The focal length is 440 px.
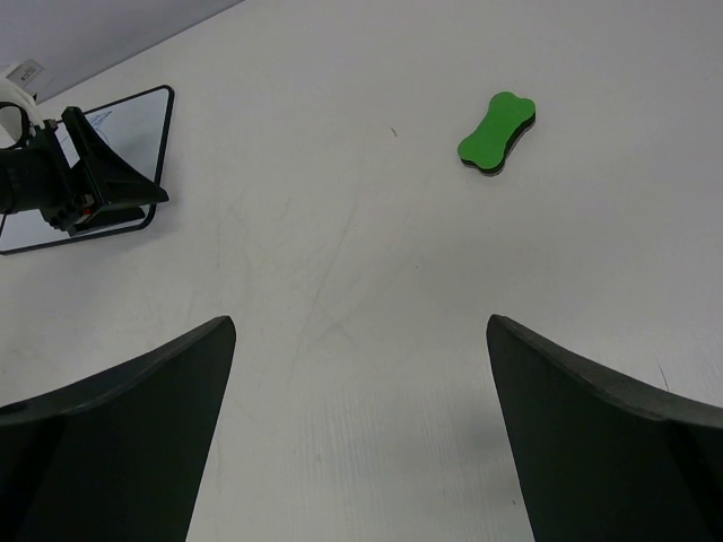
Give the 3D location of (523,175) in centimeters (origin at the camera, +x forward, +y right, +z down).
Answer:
(37.5, 13.7, -8.7)

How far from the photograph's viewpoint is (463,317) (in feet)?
1.183

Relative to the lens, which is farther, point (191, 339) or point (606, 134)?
point (606, 134)

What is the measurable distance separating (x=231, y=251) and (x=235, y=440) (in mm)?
193

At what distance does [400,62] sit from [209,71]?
0.272 m

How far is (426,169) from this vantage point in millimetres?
413

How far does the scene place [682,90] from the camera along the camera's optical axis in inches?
13.61

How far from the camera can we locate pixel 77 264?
565 millimetres

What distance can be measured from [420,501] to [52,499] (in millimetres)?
314

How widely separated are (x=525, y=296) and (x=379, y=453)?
172 millimetres

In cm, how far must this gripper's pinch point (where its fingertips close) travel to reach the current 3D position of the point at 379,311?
24.2

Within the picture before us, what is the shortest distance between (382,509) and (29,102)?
0.486 metres

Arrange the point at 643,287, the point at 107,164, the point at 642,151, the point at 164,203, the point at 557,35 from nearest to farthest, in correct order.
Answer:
the point at 643,287 < the point at 642,151 < the point at 557,35 < the point at 107,164 < the point at 164,203

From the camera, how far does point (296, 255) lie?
44.0cm

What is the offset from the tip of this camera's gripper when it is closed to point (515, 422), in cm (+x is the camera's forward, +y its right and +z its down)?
(-2.6, 4.4, 2.4)

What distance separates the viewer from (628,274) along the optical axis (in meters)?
0.324

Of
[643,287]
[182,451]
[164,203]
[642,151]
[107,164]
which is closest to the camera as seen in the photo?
[182,451]

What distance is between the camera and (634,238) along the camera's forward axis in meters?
0.329

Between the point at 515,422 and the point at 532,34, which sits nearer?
the point at 515,422

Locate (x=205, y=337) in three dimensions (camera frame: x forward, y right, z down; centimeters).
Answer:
(12.6, -4.5, 1.7)

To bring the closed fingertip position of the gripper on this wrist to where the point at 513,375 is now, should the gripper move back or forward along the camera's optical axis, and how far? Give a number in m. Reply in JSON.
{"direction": "back", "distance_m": 0.024}

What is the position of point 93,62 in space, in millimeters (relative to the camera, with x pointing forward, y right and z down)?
(675, -418, -332)

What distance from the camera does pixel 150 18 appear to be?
0.619 meters

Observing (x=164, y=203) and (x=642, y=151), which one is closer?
(x=642, y=151)

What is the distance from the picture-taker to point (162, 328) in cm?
47.8

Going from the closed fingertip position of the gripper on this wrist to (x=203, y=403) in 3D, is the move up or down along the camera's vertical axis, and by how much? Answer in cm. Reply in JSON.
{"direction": "down", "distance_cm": 1.8}

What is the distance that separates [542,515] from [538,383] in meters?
0.032
